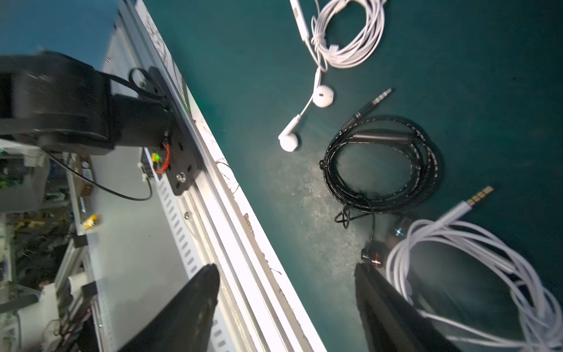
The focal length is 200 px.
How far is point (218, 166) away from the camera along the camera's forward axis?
0.813ft

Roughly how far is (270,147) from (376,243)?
0.404 ft

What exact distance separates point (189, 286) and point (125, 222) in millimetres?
419

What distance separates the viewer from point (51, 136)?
18.0cm

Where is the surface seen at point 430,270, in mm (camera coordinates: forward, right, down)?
(130, 99, 63)

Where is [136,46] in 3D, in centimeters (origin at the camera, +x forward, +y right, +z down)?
(37.9, -27.8, -21.8)

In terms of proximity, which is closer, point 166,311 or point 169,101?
point 166,311

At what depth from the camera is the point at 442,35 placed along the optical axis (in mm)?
129

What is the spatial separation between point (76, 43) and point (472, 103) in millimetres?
661

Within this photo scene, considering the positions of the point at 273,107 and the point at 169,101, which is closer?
the point at 273,107

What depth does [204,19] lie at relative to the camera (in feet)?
0.88

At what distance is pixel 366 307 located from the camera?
0.291 ft

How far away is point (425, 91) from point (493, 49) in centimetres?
3.7

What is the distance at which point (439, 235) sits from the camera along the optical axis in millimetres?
127

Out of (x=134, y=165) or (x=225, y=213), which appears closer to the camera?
(x=225, y=213)

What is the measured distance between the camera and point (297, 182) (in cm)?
18.5

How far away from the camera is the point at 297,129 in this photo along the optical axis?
18.6 centimetres

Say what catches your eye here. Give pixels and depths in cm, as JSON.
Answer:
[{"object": "black coil", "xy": [384, 161], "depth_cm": 14.6}]
